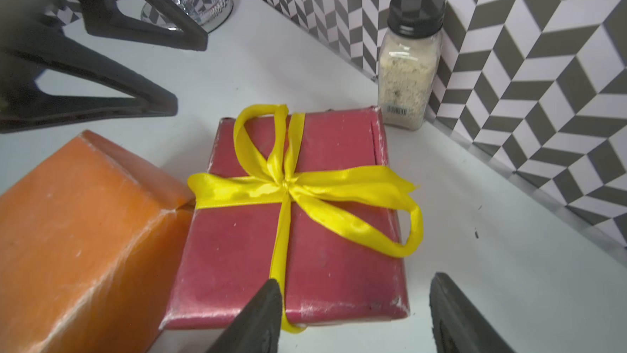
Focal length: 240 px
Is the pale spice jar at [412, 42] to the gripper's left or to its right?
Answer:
right
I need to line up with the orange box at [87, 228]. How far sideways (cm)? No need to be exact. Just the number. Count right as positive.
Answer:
-16
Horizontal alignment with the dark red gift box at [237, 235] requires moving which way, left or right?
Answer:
left
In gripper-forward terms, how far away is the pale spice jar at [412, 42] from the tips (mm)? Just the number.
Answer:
166
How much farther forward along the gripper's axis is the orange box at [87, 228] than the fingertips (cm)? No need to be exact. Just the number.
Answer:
5
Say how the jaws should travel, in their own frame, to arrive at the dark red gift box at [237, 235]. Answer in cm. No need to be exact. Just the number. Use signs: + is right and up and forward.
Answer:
(-6, -2, 5)
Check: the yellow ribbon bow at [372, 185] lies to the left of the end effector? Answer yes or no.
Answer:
No
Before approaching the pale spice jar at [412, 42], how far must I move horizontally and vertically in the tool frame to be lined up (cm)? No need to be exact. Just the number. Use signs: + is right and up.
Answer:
(7, 7)
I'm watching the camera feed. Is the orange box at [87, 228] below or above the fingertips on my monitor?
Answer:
Above
